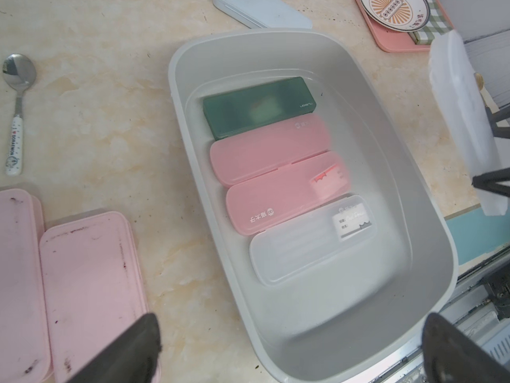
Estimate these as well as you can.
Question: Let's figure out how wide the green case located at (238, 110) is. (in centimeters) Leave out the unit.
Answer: 7.1

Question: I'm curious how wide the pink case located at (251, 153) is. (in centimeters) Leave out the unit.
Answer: 6.9

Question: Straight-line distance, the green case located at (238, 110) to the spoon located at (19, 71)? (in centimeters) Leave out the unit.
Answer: 30.6

